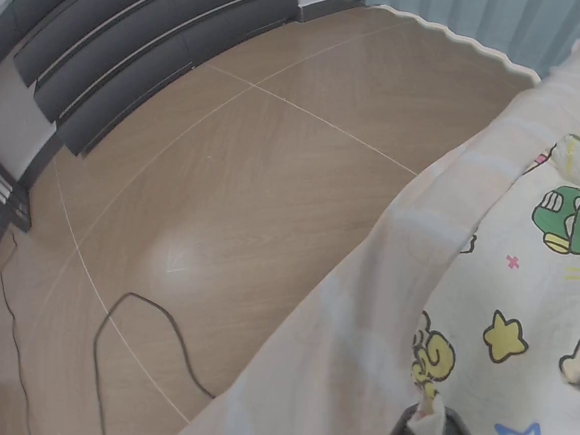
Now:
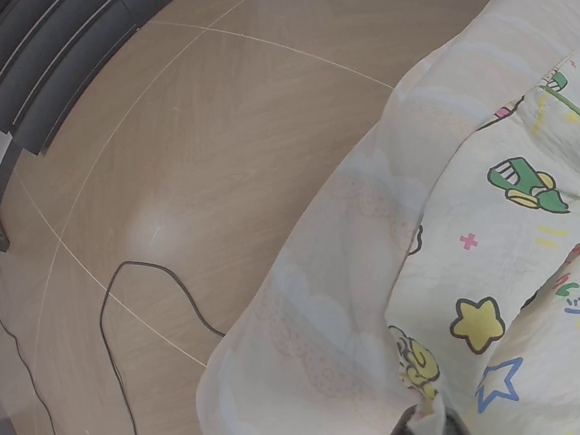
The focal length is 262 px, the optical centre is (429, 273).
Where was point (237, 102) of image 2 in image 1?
[267, 165]
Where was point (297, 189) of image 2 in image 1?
[307, 264]
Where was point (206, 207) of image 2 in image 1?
[217, 263]
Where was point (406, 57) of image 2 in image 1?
[433, 145]
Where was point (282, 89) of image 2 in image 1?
[311, 161]
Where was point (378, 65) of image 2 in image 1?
[405, 150]
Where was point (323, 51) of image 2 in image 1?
[356, 130]
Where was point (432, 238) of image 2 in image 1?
moved
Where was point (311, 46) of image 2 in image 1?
[345, 122]
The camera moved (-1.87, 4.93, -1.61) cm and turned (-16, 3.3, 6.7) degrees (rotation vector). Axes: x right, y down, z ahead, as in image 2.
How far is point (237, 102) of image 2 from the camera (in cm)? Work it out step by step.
Match in image 1: (267, 165)
Lens distortion: too large to triangulate
Depth ~ 50.0 cm
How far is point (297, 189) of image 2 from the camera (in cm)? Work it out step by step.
Match in image 1: (307, 264)
Lens distortion: too large to triangulate
Depth ~ 52.0 cm
